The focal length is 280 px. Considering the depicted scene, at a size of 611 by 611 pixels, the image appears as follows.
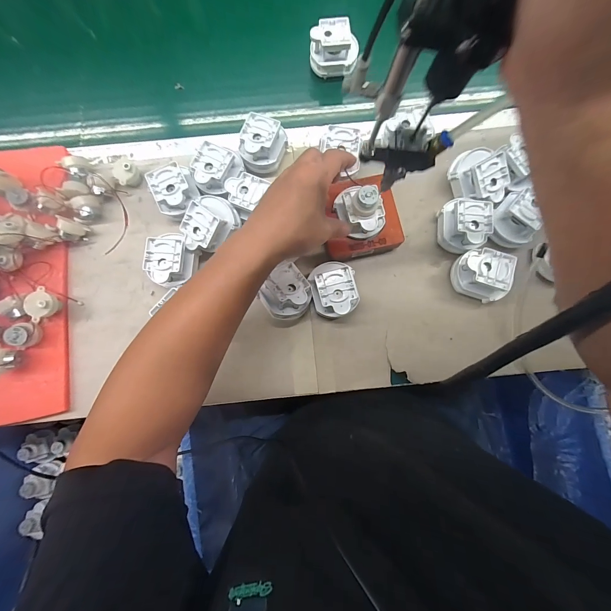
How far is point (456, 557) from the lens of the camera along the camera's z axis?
0.187 metres

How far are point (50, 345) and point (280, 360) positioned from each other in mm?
299

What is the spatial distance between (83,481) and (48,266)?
308mm

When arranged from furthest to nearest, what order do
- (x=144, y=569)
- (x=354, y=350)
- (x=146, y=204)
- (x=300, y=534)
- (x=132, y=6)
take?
(x=132, y=6) → (x=146, y=204) → (x=354, y=350) → (x=300, y=534) → (x=144, y=569)

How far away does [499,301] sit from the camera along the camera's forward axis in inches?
14.64

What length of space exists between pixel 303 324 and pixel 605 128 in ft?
1.009

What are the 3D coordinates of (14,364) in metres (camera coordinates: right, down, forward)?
(-0.358, 0.073, 0.348)

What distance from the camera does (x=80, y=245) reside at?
397 mm

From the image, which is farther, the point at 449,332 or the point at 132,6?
the point at 132,6

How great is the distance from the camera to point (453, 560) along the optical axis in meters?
0.186

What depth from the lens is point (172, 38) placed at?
2.079 feet

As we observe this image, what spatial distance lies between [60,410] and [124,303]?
149mm

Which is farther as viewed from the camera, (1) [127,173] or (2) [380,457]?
(1) [127,173]

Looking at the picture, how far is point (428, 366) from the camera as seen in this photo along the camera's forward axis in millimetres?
370

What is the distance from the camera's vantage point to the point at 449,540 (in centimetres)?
19.9

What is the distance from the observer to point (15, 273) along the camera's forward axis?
0.372 metres

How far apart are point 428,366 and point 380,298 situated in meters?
0.108

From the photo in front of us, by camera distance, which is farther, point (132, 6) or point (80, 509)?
point (132, 6)

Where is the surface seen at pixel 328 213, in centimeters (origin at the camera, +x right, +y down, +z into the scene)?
(3.1, -12.3, 37.6)

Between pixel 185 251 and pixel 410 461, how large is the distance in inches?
13.50

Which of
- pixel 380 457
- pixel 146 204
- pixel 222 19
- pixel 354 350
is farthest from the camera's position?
pixel 222 19

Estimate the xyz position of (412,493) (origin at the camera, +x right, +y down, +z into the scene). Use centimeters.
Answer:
(9.0, 15.9, 23.9)

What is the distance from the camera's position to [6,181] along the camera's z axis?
38.5 centimetres
